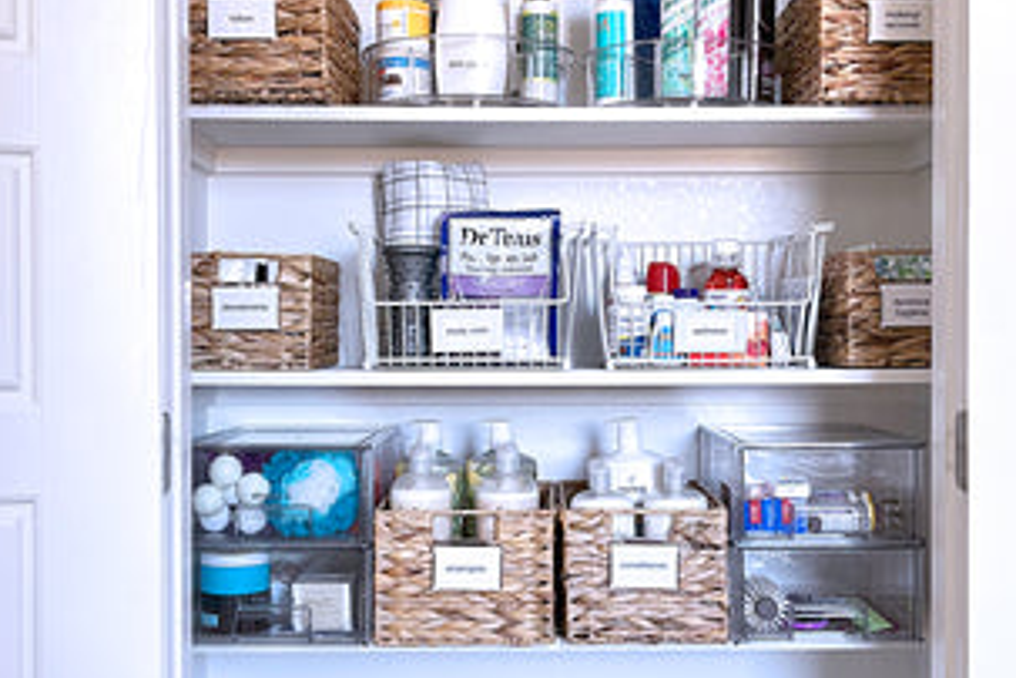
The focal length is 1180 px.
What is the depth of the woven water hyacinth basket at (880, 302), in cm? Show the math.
Endpoints: (873, 248), (873, 369)
Physical size ≈ 17.1 cm
Apparent size = 369 − 248 = 121 px
Depth = focal length × physical size ÷ apparent size = 1180 × 17.1 ÷ 121 = 166.8 cm
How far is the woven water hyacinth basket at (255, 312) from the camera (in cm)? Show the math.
Endpoints: (190, 312), (339, 312)
Physical size ≈ 21.3 cm
Apparent size = 339 − 190 = 149 px
Depth = focal length × physical size ÷ apparent size = 1180 × 21.3 ÷ 149 = 168.7 cm
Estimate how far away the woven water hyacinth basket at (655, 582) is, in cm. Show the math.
Endpoints: (559, 576), (729, 576)
Physical size ≈ 23.9 cm
Apparent size = 729 − 559 = 170 px
Depth = focal length × physical size ÷ apparent size = 1180 × 23.9 ÷ 170 = 165.9 cm
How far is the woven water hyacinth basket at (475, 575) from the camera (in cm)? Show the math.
Endpoints: (373, 575), (555, 575)
Physical size ≈ 25.5 cm
Apparent size = 555 − 373 = 182 px
Depth = focal length × physical size ÷ apparent size = 1180 × 25.5 ÷ 182 = 165.3 cm
